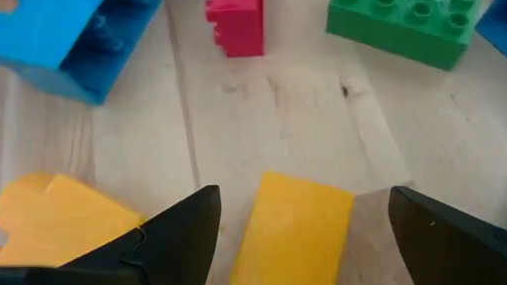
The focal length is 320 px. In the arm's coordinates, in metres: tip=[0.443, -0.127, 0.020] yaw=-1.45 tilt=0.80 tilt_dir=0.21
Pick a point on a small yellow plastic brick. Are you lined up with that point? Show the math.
Small yellow plastic brick: at (287, 264)
Where the gripper would land, going straight down: (308, 202)
Error right in the image ≈ -0.007 m
Error up in the image ≈ -0.020 m
Image right, in the arm's axes = (cos(yaw), sin(yaw)) = (cos(-1.45), sin(-1.45)) = (0.121, -0.993)
Image up, in the arm's axes = (-sin(yaw), cos(yaw)) = (0.993, 0.121)
Move = error right · image right + error up · image up = -0.007 · (0.121, -0.993) + (-0.020) · (0.993, 0.121) = (-0.021, 0.005) m
Target = tip + move = (0.443, -0.127) + (-0.021, 0.005) = (0.422, -0.122) m
Distance to move = √((-0.021)² + 0.005²) = 0.022 m
Lined up (within 0.02 m)? 0.022 ≥ 0.02, so no
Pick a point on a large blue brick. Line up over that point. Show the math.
Large blue brick: at (63, 40)
Where the gripper would land, going straight down: (308, 202)
Error right in the image ≈ -0.103 m
Error up in the image ≈ 0.071 m
Image right, in the arm's axes = (cos(yaw), sin(yaw)) = (cos(-1.45), sin(-1.45)) = (0.121, -0.993)
Image up, in the arm's axes = (-sin(yaw), cos(yaw)) = (0.993, 0.121)
Move = error right · image right + error up · image up = -0.103 · (0.121, -0.993) + 0.071 · (0.993, 0.121) = (0.058, 0.111) m
Target = tip + move = (0.443, -0.127) + (0.058, 0.111) = (0.501, -0.016) m
Distance to move = √(0.058² + 0.111²) = 0.125 m
Lined up before the move (within 0.02 m)? 0.125 ≥ 0.02, so no
